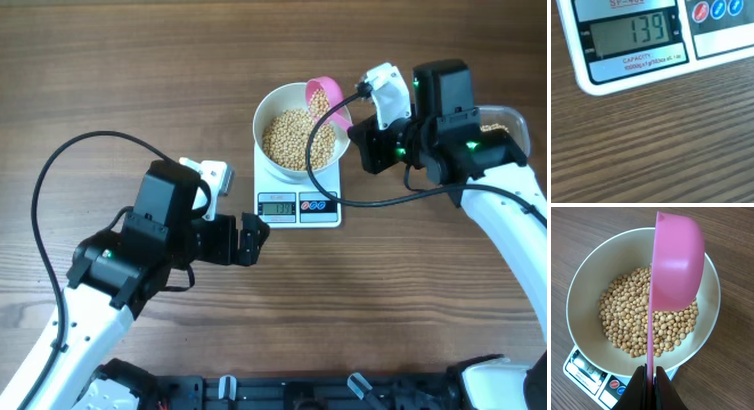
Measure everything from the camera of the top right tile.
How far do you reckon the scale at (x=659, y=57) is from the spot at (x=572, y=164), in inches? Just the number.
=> 3.4
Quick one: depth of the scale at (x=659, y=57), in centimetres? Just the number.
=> 25.4
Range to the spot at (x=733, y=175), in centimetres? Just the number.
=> 28.5
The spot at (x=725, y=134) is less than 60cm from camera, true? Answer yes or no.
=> yes
